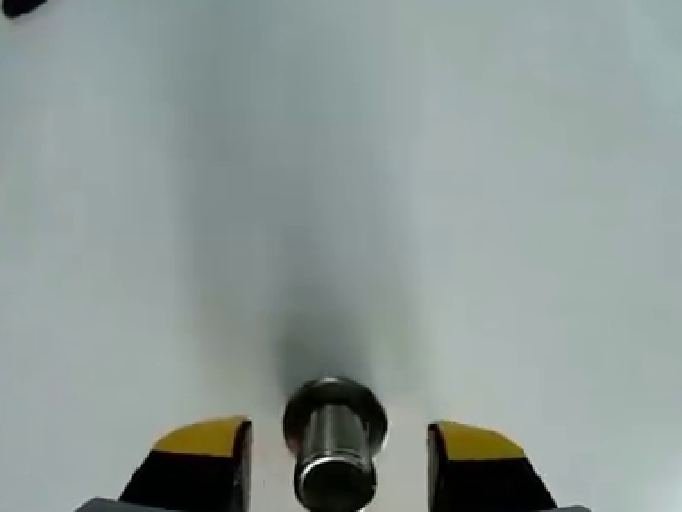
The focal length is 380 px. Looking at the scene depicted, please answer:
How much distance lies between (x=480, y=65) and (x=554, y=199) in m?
0.08

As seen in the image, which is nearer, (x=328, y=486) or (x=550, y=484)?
(x=328, y=486)

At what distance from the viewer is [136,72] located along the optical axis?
164 millimetres

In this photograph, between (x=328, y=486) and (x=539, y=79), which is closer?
(x=328, y=486)

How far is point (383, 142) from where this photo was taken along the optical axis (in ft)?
0.52

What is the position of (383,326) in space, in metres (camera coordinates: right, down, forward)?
(0.017, 0.028, 0.146)

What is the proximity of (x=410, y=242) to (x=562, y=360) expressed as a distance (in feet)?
0.29

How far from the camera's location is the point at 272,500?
13.2cm

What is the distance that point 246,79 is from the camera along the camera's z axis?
164mm

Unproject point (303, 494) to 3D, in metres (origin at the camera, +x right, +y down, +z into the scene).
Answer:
(-0.008, 0.053, 0.073)

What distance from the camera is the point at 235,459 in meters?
0.08

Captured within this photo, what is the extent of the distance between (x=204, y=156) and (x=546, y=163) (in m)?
0.16

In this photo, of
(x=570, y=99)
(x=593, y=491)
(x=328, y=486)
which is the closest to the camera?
(x=328, y=486)

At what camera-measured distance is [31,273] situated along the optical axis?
0.14 m

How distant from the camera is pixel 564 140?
0.16 metres

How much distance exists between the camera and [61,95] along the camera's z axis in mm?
162

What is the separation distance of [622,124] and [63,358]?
32.1 cm

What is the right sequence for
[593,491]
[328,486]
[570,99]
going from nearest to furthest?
[328,486] < [593,491] < [570,99]

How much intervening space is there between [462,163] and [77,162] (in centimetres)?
18.6

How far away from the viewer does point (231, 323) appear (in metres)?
0.14

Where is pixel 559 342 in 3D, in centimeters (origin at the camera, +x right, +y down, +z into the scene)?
(9.8, 3.8, 14.7)
